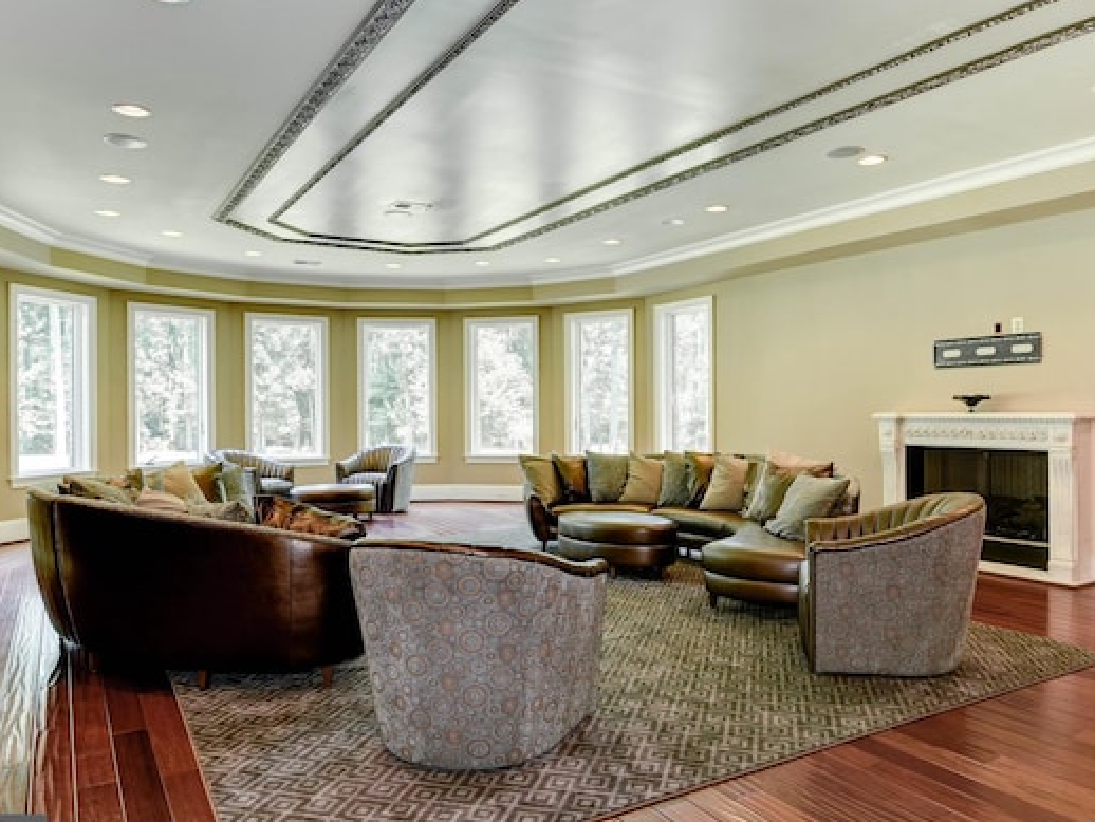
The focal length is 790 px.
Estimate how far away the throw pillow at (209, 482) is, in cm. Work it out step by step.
Edges: (209, 461), (209, 501)
Actual size ≈ 34.1 cm
Size in the image = 501 - 461 = 40 px
Distance = focal length × actual size / size in the image = 790 × 34.1 / 40 = 673.5 cm
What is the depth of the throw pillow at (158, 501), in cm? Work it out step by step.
Edges: (135, 497), (188, 508)
Actual size ≈ 29.1 cm
Size in the image = √((188 - 135)² + (508 - 497)²) = 54 px
Distance = focal length × actual size / size in the image = 790 × 29.1 / 54 = 425.7 cm
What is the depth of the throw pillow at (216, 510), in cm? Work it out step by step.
Edges: (186, 507), (253, 515)
Actual size ≈ 35.3 cm
Size in the image = √((253 - 186)² + (515 - 507)²) = 67 px
Distance = focal length × actual size / size in the image = 790 × 35.3 / 67 = 416.2 cm
